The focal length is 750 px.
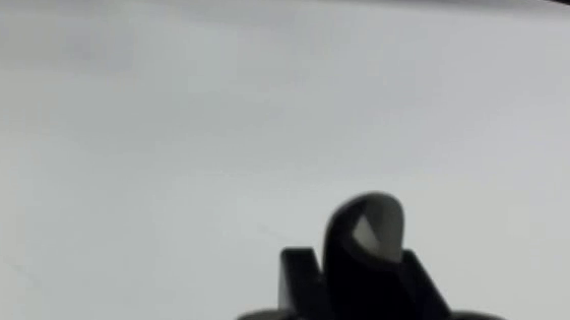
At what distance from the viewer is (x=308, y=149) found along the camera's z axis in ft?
0.948

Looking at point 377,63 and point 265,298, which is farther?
point 377,63

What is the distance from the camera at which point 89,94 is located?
11.05 inches

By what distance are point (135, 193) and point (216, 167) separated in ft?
0.105

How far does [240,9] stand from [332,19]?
3.8cm

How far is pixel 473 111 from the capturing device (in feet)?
1.016

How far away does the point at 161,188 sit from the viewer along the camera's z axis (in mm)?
271

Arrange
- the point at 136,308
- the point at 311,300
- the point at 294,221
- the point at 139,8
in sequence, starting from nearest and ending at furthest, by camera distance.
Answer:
the point at 311,300 → the point at 136,308 → the point at 294,221 → the point at 139,8

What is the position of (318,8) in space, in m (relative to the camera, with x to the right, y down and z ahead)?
(0.013, -0.062, 0.316)

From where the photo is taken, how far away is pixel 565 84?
12.71 inches

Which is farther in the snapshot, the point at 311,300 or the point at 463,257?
the point at 463,257

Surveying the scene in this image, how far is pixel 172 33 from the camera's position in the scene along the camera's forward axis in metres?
0.299

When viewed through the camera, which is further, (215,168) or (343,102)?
(343,102)

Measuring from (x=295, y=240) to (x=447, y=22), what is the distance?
0.390 ft

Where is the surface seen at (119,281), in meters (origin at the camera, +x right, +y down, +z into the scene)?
(-0.058, 0.043, 0.254)

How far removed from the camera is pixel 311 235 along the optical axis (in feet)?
0.902

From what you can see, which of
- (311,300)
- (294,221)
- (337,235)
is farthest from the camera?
(294,221)

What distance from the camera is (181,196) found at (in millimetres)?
271

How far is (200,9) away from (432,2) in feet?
0.323

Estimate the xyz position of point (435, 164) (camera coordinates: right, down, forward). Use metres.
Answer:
(0.058, 0.002, 0.297)

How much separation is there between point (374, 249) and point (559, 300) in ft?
0.486

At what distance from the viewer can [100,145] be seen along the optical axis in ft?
0.896
